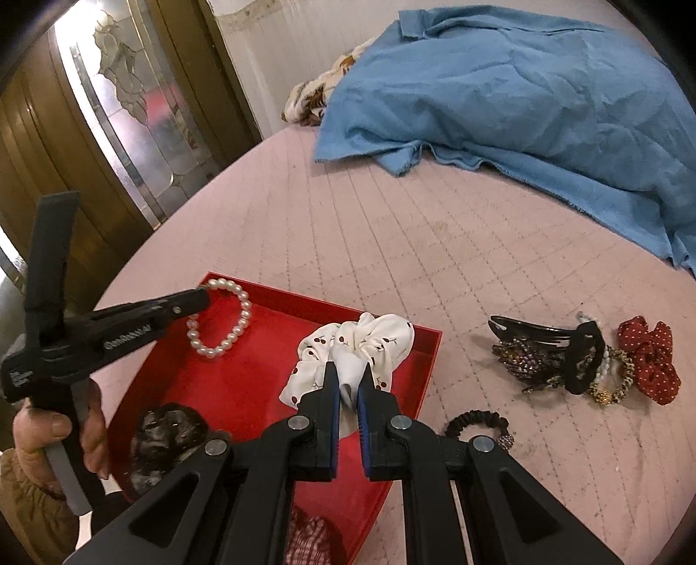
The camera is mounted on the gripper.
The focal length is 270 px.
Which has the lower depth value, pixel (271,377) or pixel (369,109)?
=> That's pixel (271,377).
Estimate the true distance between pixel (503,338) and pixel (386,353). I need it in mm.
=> Looks like 102mm.
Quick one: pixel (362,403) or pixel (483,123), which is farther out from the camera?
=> That's pixel (483,123).
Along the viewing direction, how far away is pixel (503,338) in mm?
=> Depth: 168mm.
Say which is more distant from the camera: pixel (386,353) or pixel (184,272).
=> Pixel (184,272) is further away.
